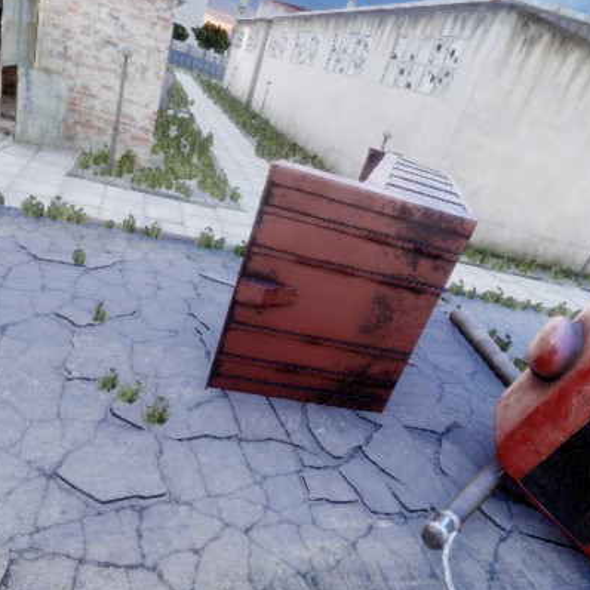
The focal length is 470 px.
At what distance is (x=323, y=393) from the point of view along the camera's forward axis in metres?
6.73

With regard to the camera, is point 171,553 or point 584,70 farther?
point 584,70

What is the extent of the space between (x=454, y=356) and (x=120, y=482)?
7355mm

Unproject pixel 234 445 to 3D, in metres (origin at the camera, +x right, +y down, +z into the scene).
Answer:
(-0.73, 1.80, 5.64)

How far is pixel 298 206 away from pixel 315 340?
1828 millimetres

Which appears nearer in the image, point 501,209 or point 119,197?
point 119,197

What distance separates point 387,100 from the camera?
21340 millimetres

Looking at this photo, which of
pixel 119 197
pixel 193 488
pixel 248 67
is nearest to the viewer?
pixel 193 488

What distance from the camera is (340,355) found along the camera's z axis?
256 inches

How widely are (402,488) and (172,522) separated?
2.90m

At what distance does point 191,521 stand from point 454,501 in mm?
3096

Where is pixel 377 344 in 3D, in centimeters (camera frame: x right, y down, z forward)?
(111, 68, 654)

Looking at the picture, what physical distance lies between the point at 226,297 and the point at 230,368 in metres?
2.94

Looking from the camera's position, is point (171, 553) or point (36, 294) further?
point (36, 294)

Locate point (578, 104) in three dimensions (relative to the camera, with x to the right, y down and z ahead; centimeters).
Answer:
(1017, -685, 1760)

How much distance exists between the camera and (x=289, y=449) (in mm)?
5882

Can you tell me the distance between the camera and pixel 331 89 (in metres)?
27.5

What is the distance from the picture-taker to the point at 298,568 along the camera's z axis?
4484 millimetres

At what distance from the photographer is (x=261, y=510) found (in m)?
4.93

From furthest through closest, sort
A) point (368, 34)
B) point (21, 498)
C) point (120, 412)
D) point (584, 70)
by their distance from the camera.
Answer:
point (368, 34) → point (584, 70) → point (120, 412) → point (21, 498)

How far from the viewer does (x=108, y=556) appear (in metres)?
3.98

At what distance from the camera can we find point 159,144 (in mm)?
18238

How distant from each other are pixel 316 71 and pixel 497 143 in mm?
16500
